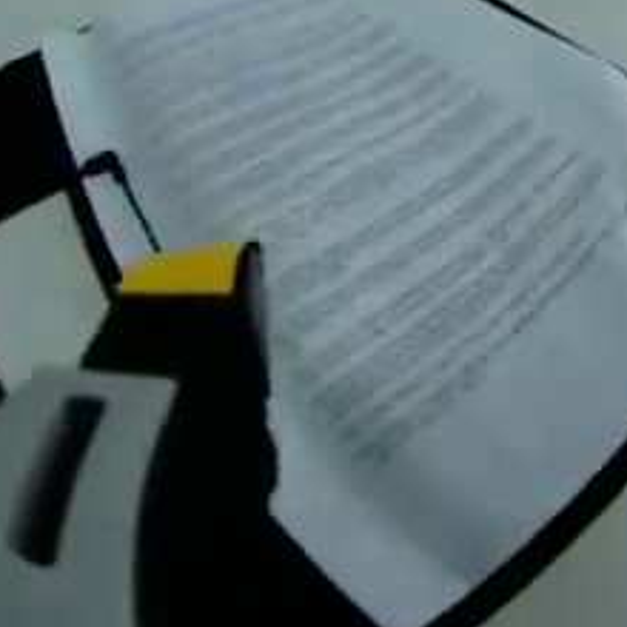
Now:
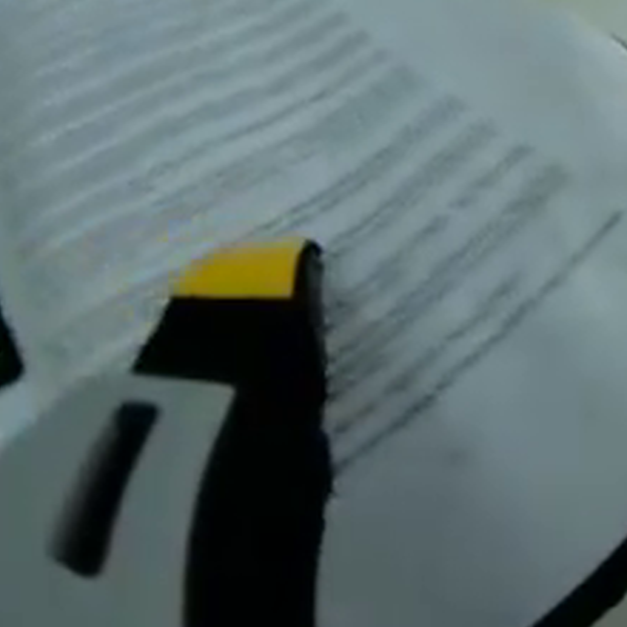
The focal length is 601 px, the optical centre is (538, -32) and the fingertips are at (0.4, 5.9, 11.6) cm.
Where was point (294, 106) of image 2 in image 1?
[403, 128]
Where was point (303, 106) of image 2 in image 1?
[410, 125]
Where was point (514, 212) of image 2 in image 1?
[557, 215]
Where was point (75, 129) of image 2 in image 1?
[227, 150]
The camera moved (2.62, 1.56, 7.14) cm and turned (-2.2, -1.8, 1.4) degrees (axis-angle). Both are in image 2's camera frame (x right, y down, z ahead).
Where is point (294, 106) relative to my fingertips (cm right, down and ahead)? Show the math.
Same point in image 1: (403, 128)
Lens distortion: too large to triangulate
Depth by eye ≈ 16.0 cm
Right of the camera ≈ -7.0 cm
Down from the camera ≈ 4.0 cm
From the fingertips = (right, down, depth) − fingertips = (-7.0, 4.0, 16.0) − (0.4, 5.9, 11.6) = (-7.4, -1.9, 4.4) cm
Between the fingers? no
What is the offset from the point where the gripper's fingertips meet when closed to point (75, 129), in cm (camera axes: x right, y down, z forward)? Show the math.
Same point in image 1: (227, 150)
Lens distortion: too large to triangulate
Depth by eye ≈ 13.8 cm
Right of the camera ≈ -14.1 cm
Down from the camera ≈ 4.9 cm
From the fingertips = (right, down, depth) − fingertips = (-14.1, 4.9, 13.8) − (0.4, 5.9, 11.6) = (-14.5, -1.0, 2.2) cm
Between the fingers? no
